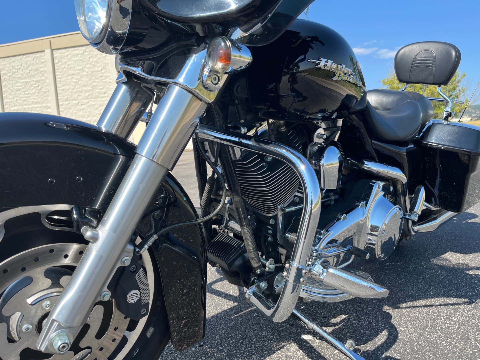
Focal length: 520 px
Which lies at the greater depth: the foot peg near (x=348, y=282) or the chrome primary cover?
The chrome primary cover.
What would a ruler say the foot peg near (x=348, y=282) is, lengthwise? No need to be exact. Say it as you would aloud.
One hundred eighty millimetres.
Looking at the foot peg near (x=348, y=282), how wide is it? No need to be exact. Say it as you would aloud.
Forty-three millimetres.
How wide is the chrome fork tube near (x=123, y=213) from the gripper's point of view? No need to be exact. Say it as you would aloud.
Fifty-eight millimetres.
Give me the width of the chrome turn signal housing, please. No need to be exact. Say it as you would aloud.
Sixty-six millimetres.
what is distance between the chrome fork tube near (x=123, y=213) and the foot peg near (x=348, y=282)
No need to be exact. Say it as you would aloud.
Five hundred forty millimetres.
